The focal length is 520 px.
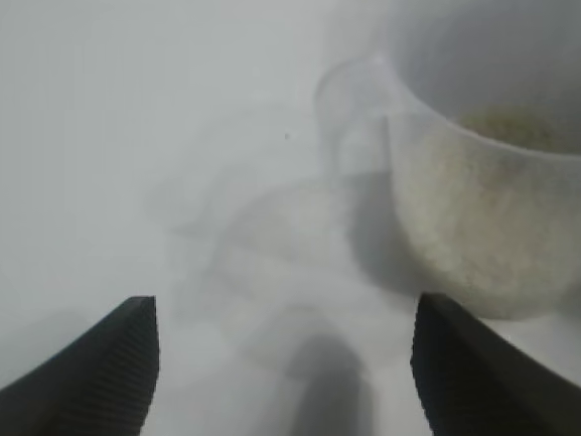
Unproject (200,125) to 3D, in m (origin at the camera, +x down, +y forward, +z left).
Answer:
(-0.042, 0.235, 0.041)

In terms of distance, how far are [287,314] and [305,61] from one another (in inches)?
5.09

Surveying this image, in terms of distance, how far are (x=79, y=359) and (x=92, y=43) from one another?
22.9cm

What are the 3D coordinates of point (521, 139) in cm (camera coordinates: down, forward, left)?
(-2.9, 19.3, -8.5)

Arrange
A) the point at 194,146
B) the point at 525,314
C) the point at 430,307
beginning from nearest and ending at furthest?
the point at 430,307, the point at 525,314, the point at 194,146

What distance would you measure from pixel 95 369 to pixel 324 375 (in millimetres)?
91

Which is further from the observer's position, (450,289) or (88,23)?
(88,23)

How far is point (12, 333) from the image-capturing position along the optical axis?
0.19 meters

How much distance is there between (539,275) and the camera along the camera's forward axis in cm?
14.3

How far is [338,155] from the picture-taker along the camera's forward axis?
216 millimetres

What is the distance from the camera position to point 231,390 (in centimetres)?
16.4

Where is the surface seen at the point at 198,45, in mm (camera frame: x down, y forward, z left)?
(-87, 264, 47)

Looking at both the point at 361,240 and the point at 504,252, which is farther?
the point at 361,240

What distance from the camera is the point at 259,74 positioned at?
248mm

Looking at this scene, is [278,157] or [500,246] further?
[278,157]

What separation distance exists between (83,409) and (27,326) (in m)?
0.12

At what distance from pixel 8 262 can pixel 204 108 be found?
4.10 inches

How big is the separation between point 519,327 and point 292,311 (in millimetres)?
72

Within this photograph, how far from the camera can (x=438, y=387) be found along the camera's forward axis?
10.8cm

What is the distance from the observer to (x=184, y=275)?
7.54 inches

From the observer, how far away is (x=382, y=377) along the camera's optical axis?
161 millimetres

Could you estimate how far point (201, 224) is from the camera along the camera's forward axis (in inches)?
8.09

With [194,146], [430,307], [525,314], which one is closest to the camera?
[430,307]
